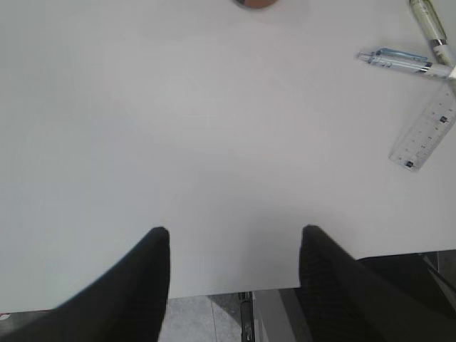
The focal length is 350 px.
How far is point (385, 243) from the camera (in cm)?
34.9
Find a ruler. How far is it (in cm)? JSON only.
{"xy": [436, 121], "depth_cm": 33.4}
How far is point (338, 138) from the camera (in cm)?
34.2
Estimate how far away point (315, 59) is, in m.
0.34
